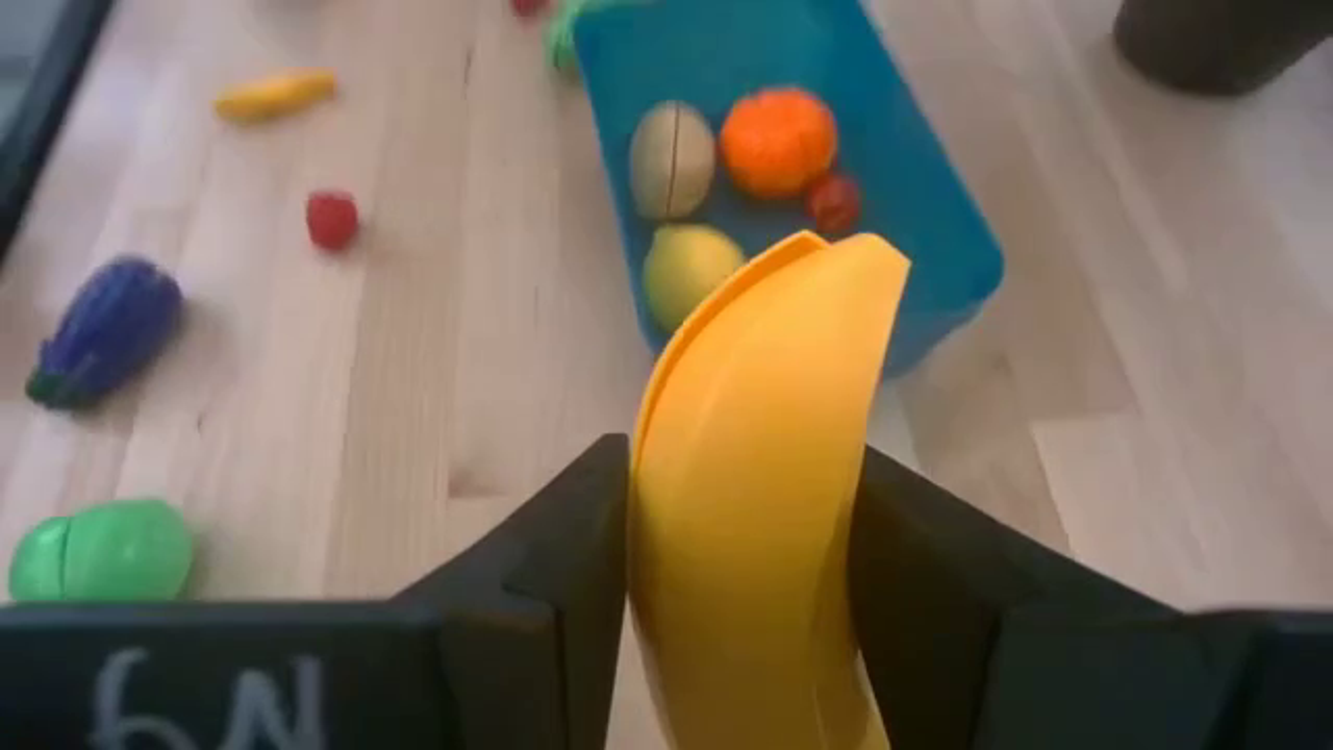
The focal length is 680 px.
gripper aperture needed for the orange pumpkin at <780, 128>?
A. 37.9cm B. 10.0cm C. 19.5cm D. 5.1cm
D. 5.1cm
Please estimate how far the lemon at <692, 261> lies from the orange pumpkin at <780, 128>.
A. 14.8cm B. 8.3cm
B. 8.3cm
